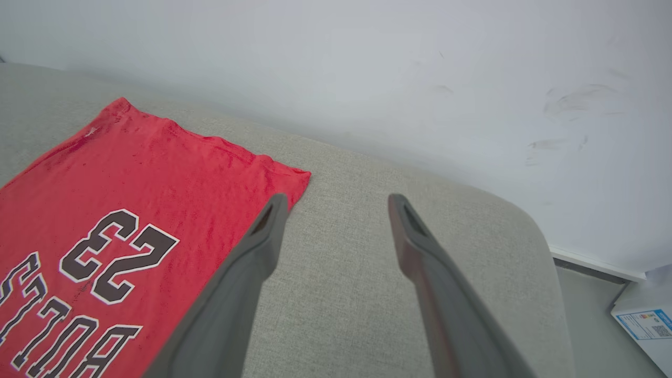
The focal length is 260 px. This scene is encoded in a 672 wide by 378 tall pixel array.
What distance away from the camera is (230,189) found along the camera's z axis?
32.9 cm

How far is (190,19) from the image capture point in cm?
45.4

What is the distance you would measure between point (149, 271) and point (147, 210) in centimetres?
7.7

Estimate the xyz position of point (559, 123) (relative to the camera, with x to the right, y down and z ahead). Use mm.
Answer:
(369, -102, 404)

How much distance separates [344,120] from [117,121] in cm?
38.3

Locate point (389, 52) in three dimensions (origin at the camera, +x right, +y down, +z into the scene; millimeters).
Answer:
(87, -212, 404)

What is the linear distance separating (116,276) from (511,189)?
2.196 ft

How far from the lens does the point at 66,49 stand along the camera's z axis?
604 mm

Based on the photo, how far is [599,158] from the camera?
0.43 metres

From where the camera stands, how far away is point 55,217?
0.912ft

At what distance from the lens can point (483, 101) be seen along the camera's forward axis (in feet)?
1.37

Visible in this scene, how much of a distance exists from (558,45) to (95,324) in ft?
2.05

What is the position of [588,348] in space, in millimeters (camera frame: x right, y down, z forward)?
(626, 403, 582)

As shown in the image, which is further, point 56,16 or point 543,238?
point 56,16

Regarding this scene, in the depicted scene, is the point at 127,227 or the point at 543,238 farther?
the point at 543,238

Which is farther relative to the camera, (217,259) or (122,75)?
(122,75)

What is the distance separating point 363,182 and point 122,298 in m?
0.30

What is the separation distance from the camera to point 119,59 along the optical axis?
576 millimetres

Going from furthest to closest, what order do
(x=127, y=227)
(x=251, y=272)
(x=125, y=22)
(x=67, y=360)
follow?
(x=125, y=22)
(x=127, y=227)
(x=67, y=360)
(x=251, y=272)

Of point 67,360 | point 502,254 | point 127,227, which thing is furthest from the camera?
point 502,254

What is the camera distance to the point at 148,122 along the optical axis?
38.4 cm

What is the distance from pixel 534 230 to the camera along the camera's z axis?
376 millimetres

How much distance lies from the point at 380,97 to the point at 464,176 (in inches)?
10.05
